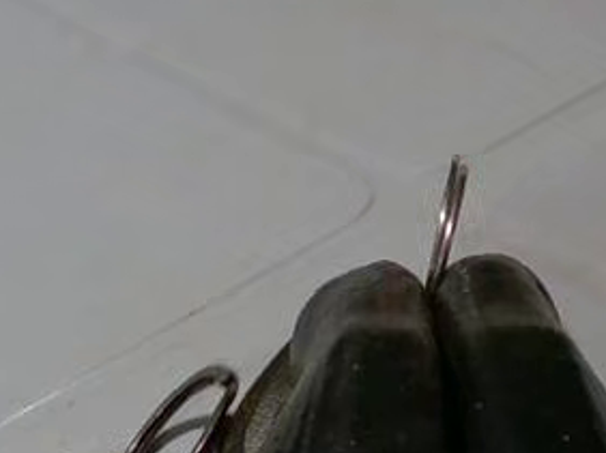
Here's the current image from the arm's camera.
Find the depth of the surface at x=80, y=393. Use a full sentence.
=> In this image, the depth of the surface at x=80, y=393 is roughly 0.134 m.
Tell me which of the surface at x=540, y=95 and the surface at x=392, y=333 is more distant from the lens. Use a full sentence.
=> Ranking the surface at x=540, y=95 and the surface at x=392, y=333 by depth, the farther comes out as the surface at x=540, y=95.
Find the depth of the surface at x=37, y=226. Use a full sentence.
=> The depth of the surface at x=37, y=226 is 0.173 m.
